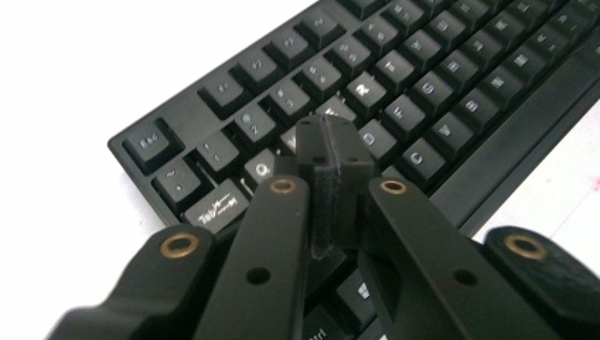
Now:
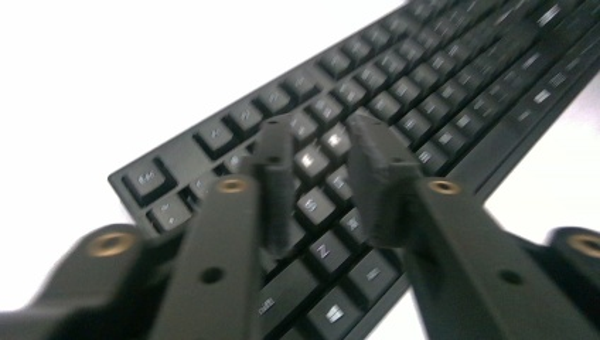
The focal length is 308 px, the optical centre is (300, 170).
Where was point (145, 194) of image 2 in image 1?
[148, 160]
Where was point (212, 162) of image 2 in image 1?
[222, 121]
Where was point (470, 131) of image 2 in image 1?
[526, 73]
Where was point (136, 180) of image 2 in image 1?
[138, 145]
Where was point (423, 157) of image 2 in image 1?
[469, 107]
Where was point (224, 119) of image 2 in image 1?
[232, 71]
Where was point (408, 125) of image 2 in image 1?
[450, 69]
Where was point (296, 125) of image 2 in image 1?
[316, 74]
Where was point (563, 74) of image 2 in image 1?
out of view
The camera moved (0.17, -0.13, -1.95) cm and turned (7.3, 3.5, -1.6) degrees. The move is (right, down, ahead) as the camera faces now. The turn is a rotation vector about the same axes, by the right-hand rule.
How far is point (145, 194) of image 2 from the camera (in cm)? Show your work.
Match in image 1: (148, 160)
Lens distortion: small
Without the rotation = (148, 160) rotated by (-7.3, -3.5, 1.6) degrees = (123, 195)
Shift in x = 123 − 145 = -22 px
Pixels from centre = 123 − 300 = -177 px
Depth = (focal length × move right − pixels from centre × move ahead) ÷ shift = (308 × 0.17 − (-177) × (-1.95)) ÷ (-22) = (52.36 − 345.15) ÷ (-22) = -292.79 ÷ (-22) = 13.3 cm
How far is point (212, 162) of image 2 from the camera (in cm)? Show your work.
Match in image 1: (222, 121)
Lens distortion: small
Without the rotation = (222, 121) rotated by (-7.3, -3.5, 1.6) degrees = (204, 158)
Shift in x = 204 − 212 = -8 px, too small to triangulate
Estimated depth ≈ 15.0 cm
